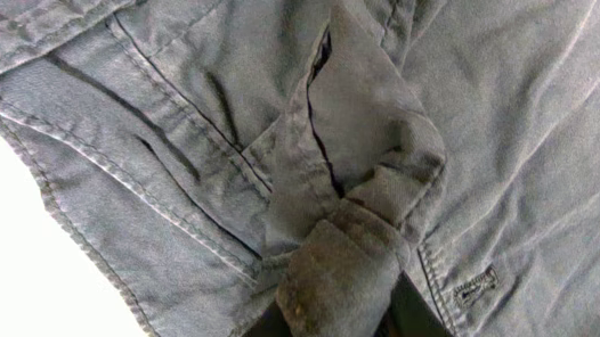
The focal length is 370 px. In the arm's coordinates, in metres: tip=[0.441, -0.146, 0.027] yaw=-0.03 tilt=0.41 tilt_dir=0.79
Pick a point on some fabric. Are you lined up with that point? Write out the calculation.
Fabric: at (315, 111)
Going straight down, the gripper lands at: (349, 263)
Error right in the picture ≈ -0.002 m
Error up in the picture ≈ 0.037 m
Picture right, in the arm's axes = (cos(yaw), sin(yaw)) = (cos(-0.03), sin(-0.03)) = (1.000, -0.030)
Picture up, in the arm's axes = (-sin(yaw), cos(yaw)) = (0.030, 1.000)
Move = error right × picture right + error up × picture up = -0.002 × (1.000, -0.030) + 0.037 × (0.030, 1.000) = (-0.001, 0.037) m
Goal = tip + move = (0.441, -0.146) + (-0.001, 0.037) = (0.440, -0.109) m
Distance to move = √((-0.001)² + 0.037²) = 0.037 m
Lined up (within 0.02 m)? 0.037 ≥ 0.02, so no
